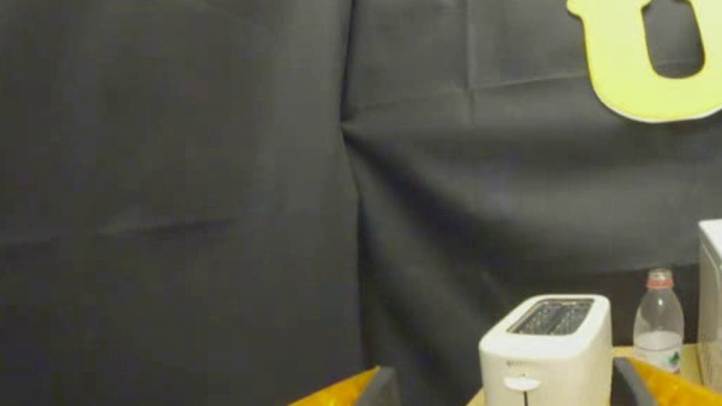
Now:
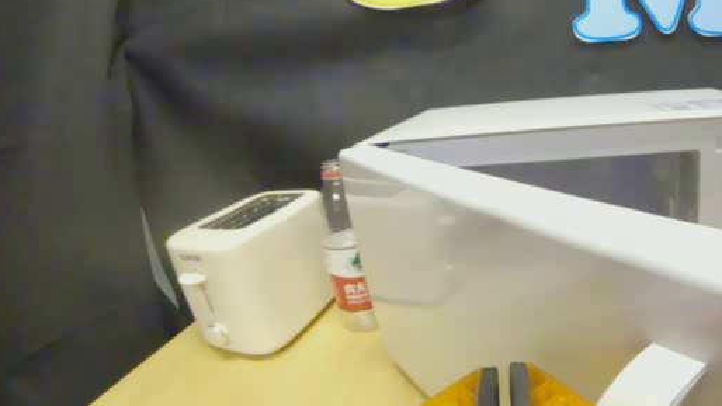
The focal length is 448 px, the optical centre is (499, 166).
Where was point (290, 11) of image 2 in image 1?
[545, 115]
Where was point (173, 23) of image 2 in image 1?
[405, 111]
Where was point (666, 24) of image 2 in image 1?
out of view
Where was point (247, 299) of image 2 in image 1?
[574, 401]
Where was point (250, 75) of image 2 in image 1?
[505, 174]
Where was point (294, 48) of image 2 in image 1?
[555, 151]
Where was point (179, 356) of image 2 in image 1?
out of view
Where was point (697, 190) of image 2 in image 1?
out of view
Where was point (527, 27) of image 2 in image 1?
out of view
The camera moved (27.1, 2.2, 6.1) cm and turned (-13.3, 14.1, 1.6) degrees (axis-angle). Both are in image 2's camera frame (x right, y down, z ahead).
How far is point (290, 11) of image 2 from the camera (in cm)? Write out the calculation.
Same point in image 1: (545, 115)
Lens distortion: too large to triangulate
Depth ≈ 71.0 cm
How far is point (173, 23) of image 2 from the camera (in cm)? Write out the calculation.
Same point in image 1: (405, 111)
Lens distortion: too large to triangulate
Depth ≈ 69.8 cm
